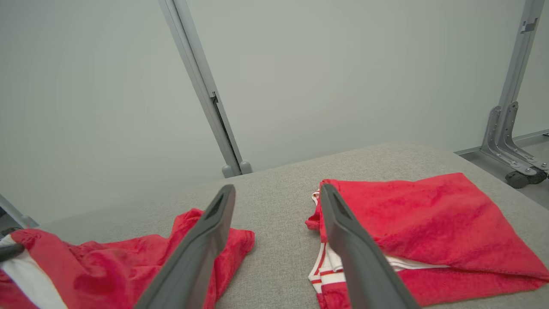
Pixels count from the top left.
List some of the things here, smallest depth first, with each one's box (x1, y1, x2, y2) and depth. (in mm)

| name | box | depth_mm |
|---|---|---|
| white partition panel | [187, 0, 524, 171] | 674 |
| white partition panel | [0, 0, 225, 223] | 689 |

